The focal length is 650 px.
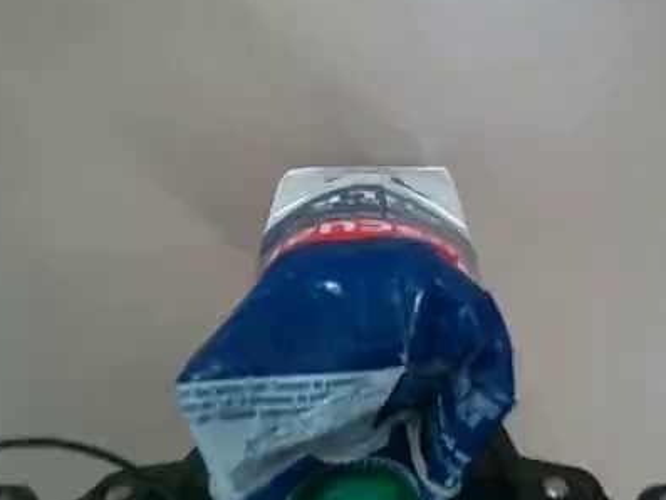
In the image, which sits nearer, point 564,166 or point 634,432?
point 564,166

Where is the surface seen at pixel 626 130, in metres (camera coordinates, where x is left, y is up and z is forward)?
(-0.139, 0.057, 0.291)

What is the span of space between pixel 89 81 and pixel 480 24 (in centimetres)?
18.5

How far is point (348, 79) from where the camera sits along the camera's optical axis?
0.300 m

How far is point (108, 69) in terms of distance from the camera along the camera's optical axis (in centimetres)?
31.1

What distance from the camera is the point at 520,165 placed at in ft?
0.988

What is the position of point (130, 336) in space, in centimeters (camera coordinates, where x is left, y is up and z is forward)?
(10.1, -4.3, 34.5)

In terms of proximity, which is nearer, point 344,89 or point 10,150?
point 344,89

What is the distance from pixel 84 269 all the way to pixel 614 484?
0.295 m

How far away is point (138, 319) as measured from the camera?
1.121ft

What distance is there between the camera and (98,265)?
0.336m

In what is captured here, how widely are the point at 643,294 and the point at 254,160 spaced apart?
0.666ft

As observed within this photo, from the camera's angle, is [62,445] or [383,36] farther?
[62,445]

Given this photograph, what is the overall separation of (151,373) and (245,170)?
4.60 inches

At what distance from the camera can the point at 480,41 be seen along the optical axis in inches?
11.36

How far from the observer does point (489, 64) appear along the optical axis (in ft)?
0.955

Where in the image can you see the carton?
[354,359]

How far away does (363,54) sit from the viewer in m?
0.296
